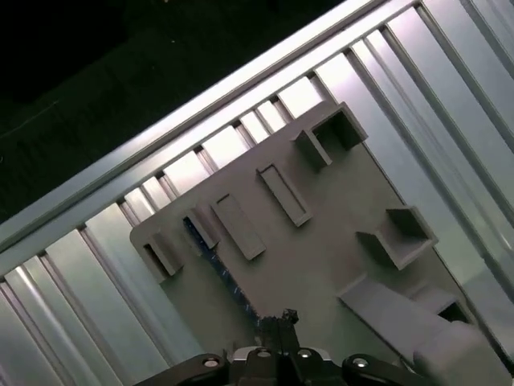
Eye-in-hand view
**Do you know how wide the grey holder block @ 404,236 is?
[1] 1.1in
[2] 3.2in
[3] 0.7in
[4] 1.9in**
[4] 1.9in

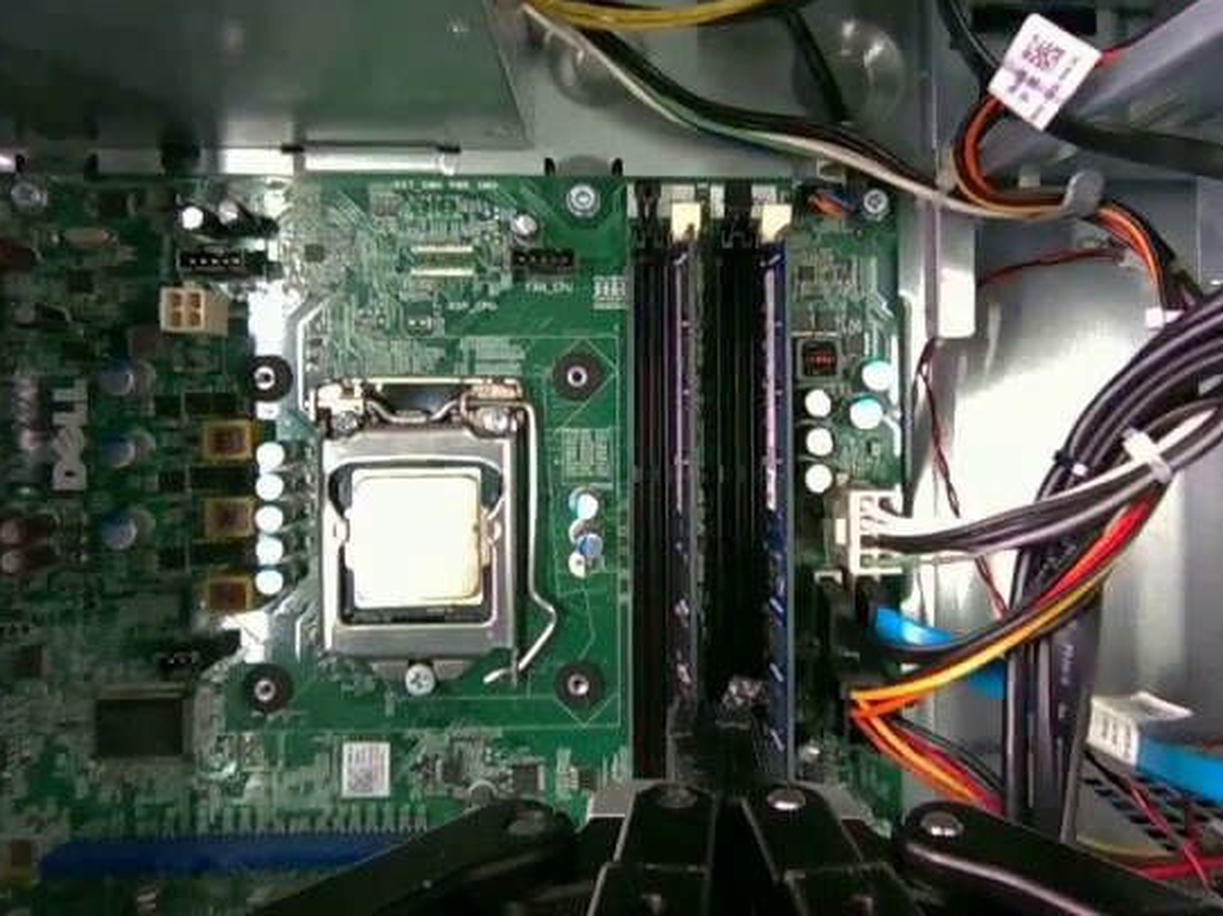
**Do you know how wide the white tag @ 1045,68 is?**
0.5in.

